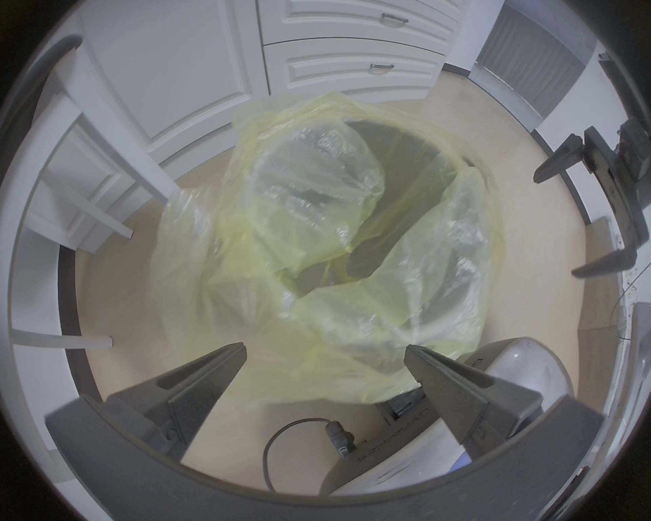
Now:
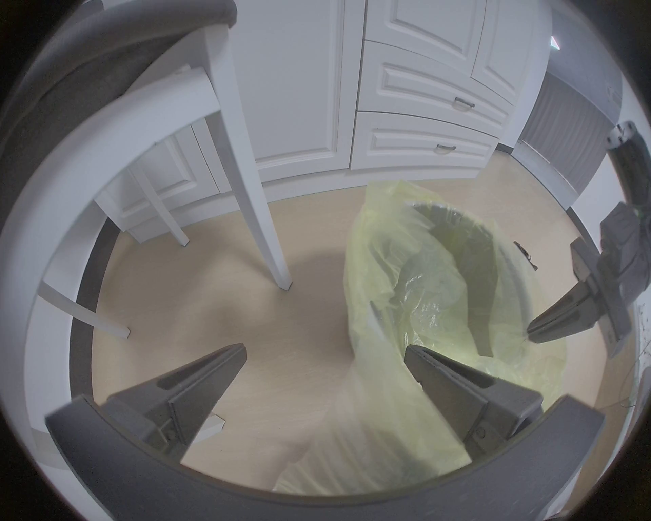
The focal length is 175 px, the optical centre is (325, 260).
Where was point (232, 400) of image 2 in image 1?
hidden
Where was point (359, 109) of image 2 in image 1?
[265, 43]
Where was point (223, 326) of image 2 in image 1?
[181, 301]
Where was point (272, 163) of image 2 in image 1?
[185, 125]
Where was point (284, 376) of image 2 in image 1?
[244, 331]
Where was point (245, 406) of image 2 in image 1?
hidden
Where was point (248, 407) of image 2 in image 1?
hidden
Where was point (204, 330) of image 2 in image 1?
[167, 311]
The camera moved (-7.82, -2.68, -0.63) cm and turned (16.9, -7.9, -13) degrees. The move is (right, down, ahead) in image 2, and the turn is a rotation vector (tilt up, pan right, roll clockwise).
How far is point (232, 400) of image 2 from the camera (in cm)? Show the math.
Match in image 1: hidden, so can't triangulate
Depth by eye ≈ 25.9 cm
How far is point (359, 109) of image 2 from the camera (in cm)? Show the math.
Match in image 1: (265, 43)
Lens distortion: too large to triangulate
Depth by eye ≈ 36.2 cm
